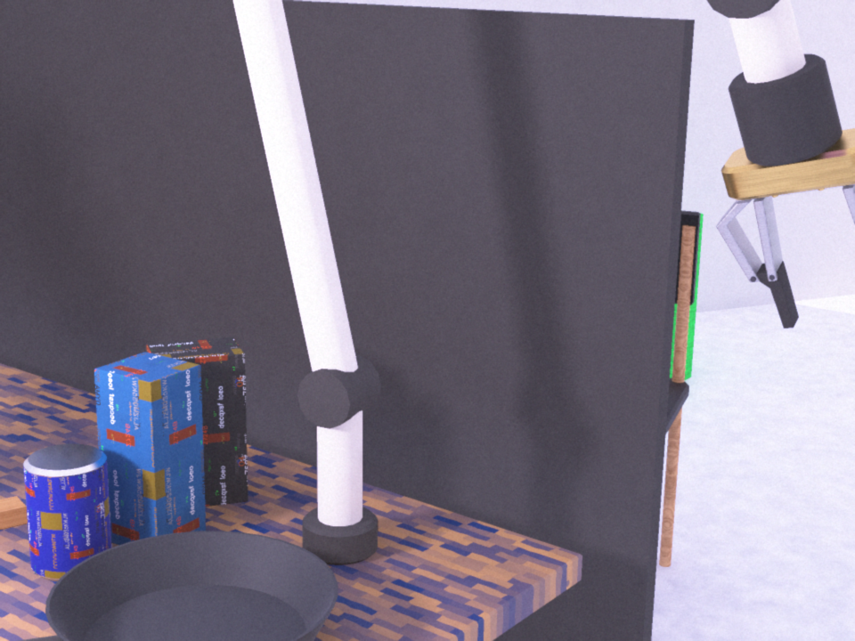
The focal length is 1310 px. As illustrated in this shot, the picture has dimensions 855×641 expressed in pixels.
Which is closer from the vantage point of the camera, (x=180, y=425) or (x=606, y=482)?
(x=180, y=425)

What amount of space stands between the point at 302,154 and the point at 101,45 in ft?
2.248

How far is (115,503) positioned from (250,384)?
45.0 cm

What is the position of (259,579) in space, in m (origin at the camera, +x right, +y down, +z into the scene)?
(-0.152, 0.234, 1.187)

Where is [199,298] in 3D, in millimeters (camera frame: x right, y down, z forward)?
(-301, -29, 1728)

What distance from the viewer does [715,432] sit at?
398.1 centimetres

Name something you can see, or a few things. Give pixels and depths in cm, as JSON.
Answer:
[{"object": "box", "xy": [151, 445], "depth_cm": 122.0}]

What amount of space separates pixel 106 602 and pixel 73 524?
84 millimetres

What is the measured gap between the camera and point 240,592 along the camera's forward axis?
1.181 meters

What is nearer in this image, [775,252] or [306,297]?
[775,252]

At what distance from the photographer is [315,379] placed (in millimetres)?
1204

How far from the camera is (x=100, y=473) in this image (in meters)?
1.196

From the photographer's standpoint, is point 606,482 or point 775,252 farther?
point 606,482

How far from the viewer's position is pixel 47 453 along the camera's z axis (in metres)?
1.212

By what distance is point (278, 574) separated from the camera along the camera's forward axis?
1.180m

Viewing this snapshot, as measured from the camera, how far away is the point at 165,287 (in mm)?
1765

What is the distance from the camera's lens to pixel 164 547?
1194mm

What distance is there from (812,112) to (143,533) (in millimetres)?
728
